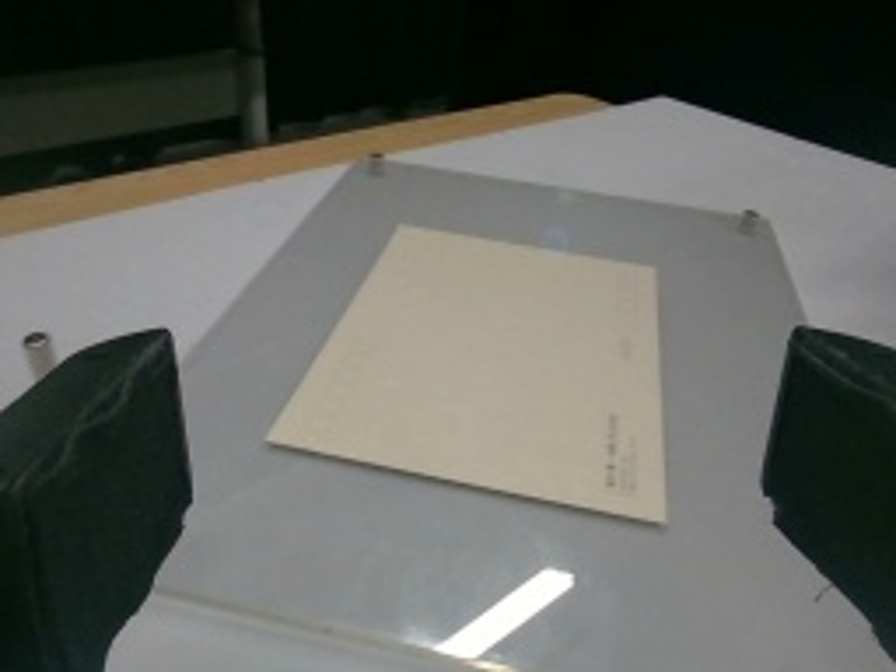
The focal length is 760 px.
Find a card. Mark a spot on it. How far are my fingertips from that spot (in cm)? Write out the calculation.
Where the fingertips would meet: at (464, 373), depth ≈ 10.8 cm
Card: at (484, 358), depth ≈ 30.6 cm
Ahead = object depth − fingertip depth = 30.6 − 10.8 = 19.8 cm
Right of the fingertips ≈ 1.7 cm
Down from the fingertips ≈ -1.5 cm
Straight-line distance = √(ahead² + right² + down²) = √(19.8² + 1.7² + (-1.5)²) = 19.9 cm
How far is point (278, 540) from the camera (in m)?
0.220
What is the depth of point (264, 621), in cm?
19.8
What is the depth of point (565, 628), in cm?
20.4
